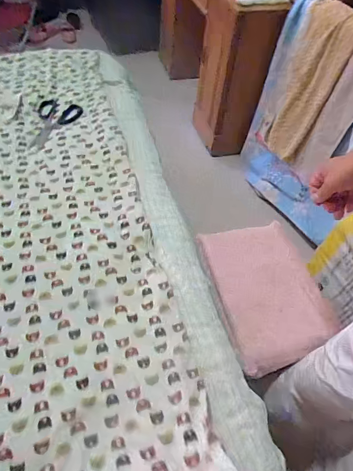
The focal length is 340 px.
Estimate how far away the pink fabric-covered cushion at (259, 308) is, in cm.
77.0
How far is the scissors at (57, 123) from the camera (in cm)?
78.9
